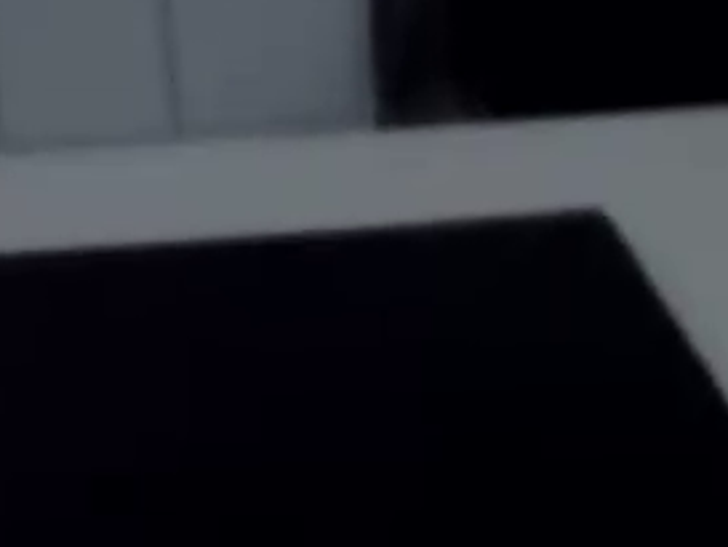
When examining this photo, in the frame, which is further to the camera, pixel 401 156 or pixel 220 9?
pixel 220 9

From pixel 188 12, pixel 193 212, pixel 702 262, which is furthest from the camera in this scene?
pixel 188 12

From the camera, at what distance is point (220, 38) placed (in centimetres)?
364.4

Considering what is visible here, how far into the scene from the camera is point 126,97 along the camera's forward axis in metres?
3.681

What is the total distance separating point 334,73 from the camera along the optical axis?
370.2 cm

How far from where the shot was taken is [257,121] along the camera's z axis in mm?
3742

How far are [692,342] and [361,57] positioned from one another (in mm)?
3028

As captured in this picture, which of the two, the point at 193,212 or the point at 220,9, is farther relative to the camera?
the point at 220,9

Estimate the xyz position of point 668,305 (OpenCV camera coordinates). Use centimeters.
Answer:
(16.2, 1.8, 78.2)

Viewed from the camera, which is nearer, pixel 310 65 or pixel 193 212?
pixel 193 212

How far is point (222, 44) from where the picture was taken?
3649 millimetres

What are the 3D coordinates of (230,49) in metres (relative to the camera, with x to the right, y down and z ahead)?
(-0.336, -0.557, 3.658)

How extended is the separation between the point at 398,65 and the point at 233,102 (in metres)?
0.666

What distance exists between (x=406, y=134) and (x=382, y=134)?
0.019 metres

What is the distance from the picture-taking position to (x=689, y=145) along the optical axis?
1066mm

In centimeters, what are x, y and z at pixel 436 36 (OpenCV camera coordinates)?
(20.3, -67.6, 418.4)

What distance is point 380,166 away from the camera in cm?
106.3

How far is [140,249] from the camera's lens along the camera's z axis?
2.928ft

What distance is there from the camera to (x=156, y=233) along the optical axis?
0.957 m

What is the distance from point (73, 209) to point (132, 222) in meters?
0.057

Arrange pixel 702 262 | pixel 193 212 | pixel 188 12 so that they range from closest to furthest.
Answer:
pixel 702 262 → pixel 193 212 → pixel 188 12

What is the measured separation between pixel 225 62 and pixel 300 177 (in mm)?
2675

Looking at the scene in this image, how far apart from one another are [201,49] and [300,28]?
0.831 feet
